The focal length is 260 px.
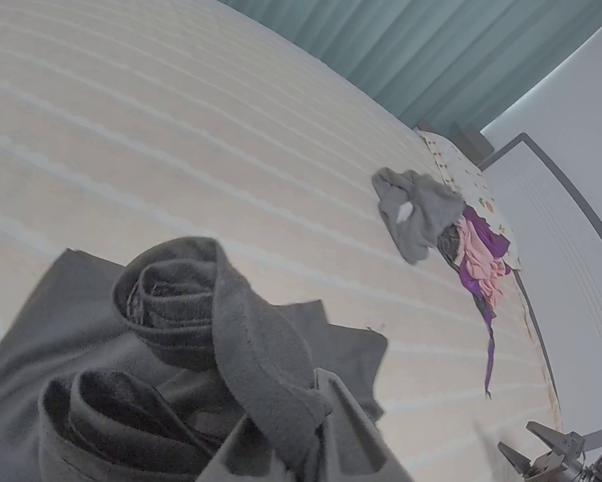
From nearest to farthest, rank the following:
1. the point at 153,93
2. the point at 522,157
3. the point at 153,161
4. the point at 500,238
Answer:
the point at 153,161
the point at 153,93
the point at 500,238
the point at 522,157

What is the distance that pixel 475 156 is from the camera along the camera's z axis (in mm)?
1342

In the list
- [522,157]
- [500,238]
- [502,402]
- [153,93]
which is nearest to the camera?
[153,93]

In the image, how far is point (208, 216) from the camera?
274 mm

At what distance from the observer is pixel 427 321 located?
0.402m

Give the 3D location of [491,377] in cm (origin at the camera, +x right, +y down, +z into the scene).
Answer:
(40.7, 29.2, 43.3)

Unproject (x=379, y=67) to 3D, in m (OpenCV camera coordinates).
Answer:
(0.439, -0.981, 1.268)

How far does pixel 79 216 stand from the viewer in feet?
0.631

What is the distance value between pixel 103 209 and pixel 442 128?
6.226 ft

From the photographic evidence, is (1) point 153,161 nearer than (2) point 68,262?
No

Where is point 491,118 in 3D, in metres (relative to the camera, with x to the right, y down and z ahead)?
(1.270, -0.825, 1.387)

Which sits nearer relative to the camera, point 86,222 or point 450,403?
point 86,222

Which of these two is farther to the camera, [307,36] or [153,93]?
[307,36]

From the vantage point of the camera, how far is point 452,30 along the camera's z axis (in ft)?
3.362

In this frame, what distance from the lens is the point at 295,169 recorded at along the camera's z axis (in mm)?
414

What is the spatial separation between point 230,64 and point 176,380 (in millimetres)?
611

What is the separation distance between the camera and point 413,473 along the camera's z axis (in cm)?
23.1

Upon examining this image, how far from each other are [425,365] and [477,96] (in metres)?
1.726

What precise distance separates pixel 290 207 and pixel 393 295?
20.7 centimetres

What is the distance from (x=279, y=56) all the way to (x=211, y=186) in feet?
2.255

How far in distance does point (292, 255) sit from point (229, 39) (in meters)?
0.679

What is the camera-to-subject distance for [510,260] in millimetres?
900

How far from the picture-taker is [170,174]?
27.3 centimetres
